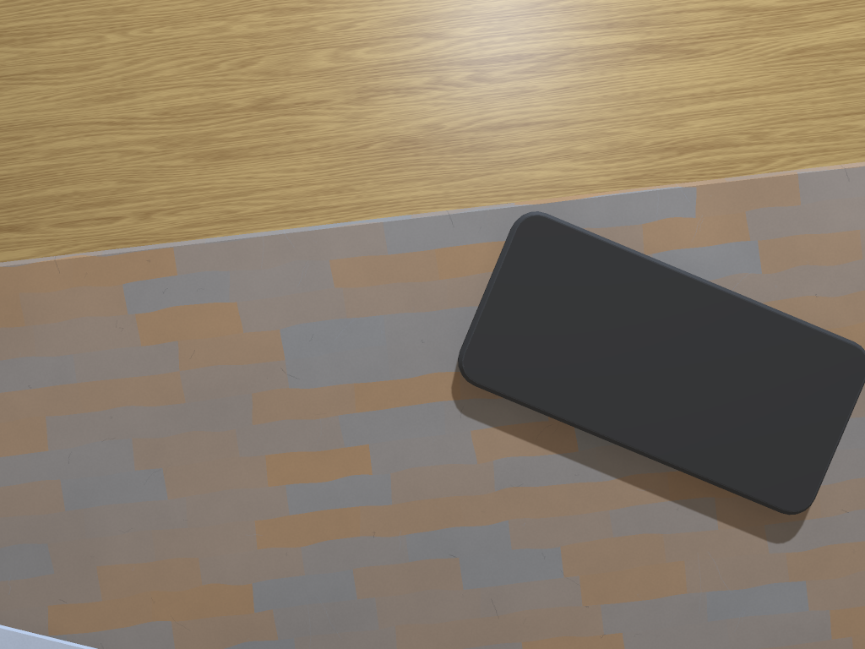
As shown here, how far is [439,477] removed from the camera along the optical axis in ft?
0.887

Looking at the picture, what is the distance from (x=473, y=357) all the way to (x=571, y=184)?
877 millimetres

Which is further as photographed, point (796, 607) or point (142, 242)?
point (142, 242)

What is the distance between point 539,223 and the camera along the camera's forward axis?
26.0 cm

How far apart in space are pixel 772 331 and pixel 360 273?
16.6 cm

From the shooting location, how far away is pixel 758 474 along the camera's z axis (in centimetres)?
26.2

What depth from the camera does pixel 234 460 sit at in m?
0.270

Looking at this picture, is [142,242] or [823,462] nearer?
[823,462]

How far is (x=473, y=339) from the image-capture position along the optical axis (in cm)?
26.1

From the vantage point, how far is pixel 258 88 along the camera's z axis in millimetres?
1074

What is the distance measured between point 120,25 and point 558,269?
1.090 metres

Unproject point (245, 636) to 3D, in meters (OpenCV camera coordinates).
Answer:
(-0.077, 0.129, 0.272)

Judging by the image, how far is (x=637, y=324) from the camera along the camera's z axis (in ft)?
0.856

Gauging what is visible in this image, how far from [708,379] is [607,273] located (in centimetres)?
5.8

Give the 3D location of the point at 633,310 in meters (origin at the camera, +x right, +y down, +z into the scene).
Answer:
(0.079, -0.006, 0.261)

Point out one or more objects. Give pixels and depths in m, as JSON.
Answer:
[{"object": "phone", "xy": [663, 362], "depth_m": 0.261}]

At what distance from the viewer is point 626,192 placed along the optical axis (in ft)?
0.882
